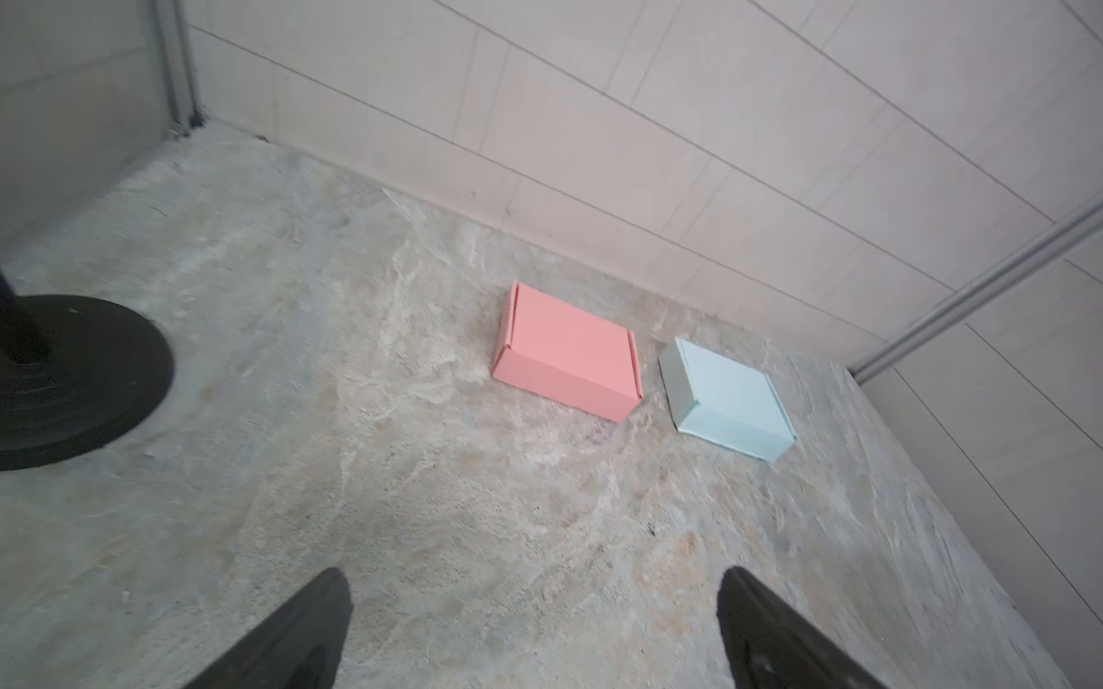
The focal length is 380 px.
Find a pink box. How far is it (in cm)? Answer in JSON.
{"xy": [565, 352], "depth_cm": 38.8}
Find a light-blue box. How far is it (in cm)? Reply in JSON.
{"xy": [725, 405], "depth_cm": 44.8}
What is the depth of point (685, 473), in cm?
41.6
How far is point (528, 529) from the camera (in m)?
0.308
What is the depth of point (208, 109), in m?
0.476
